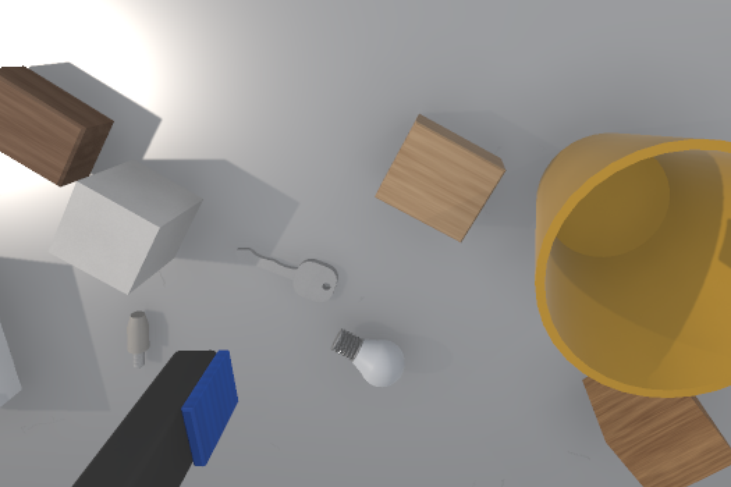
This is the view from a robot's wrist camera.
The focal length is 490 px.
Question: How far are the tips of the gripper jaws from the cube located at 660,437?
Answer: 15.2 cm

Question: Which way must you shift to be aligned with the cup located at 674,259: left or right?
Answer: right

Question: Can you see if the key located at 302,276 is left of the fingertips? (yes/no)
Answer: yes

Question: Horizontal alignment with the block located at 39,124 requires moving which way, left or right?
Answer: left

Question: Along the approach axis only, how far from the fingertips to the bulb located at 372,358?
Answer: 10.8 cm

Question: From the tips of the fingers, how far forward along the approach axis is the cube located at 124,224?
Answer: 9.6 cm

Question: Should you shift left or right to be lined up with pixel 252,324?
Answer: left

